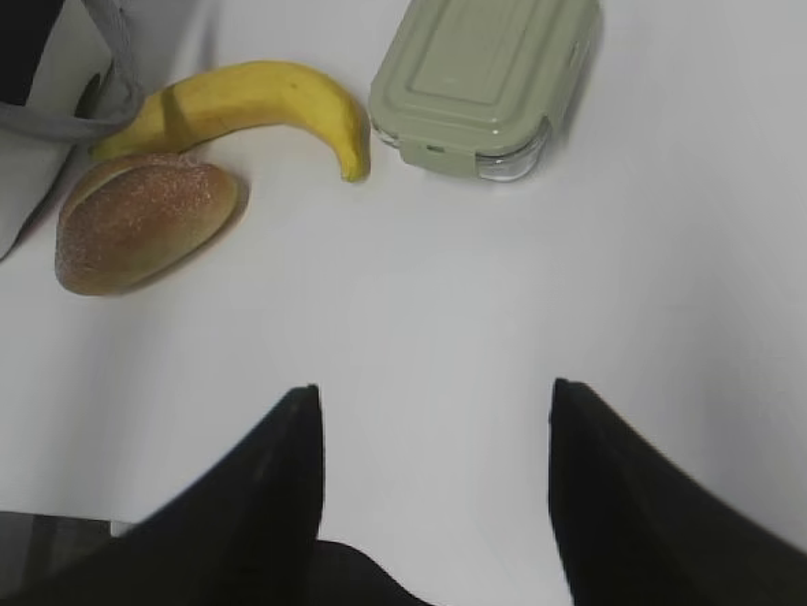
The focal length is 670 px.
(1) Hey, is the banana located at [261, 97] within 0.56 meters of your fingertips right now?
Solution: yes
